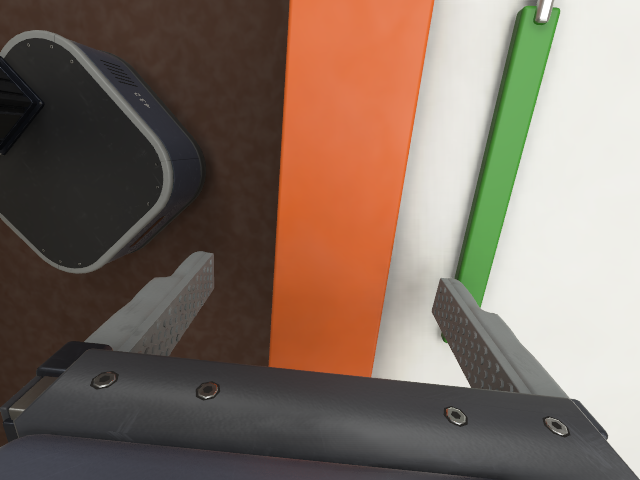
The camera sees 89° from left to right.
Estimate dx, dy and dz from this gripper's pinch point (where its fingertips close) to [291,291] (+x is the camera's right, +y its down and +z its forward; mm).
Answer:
(-18, 6, 12)

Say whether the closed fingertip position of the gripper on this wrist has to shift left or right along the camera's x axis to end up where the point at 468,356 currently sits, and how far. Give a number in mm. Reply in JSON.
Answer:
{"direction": "right", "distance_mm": 53}

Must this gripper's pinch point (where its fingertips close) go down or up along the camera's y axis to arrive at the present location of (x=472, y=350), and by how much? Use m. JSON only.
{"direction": "down", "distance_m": 0.020}

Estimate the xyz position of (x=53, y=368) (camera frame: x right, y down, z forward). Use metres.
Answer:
(-0.064, 0.031, 0.078)

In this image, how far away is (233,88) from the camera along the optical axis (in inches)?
36.50

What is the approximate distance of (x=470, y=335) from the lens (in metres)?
0.124

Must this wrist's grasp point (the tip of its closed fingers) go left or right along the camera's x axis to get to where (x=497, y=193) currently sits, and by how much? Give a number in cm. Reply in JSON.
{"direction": "right", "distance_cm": 8.6}

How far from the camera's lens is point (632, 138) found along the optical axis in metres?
0.157

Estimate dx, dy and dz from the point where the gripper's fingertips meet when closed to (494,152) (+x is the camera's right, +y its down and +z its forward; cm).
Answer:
(8.2, -6.4, -0.5)

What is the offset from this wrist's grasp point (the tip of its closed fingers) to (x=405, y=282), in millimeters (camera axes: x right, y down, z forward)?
(47, 3, 27)

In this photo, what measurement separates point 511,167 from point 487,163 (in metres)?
0.011

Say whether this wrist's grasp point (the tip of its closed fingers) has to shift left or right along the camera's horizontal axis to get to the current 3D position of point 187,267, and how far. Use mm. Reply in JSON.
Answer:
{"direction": "left", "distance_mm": 60}

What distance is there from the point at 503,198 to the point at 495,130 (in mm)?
33

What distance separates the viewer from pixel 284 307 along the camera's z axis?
0.582 feet

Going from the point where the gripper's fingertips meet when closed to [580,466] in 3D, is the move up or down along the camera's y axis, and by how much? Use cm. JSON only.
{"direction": "down", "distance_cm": 1.9}

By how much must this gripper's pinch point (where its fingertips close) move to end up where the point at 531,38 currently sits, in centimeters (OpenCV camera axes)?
(9.0, -11.0, -1.9)

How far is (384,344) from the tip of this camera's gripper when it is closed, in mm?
70

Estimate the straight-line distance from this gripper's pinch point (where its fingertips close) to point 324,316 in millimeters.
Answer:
24

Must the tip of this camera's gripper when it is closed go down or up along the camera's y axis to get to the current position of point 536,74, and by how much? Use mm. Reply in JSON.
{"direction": "up", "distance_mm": 96}

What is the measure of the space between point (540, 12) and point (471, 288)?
0.425 ft
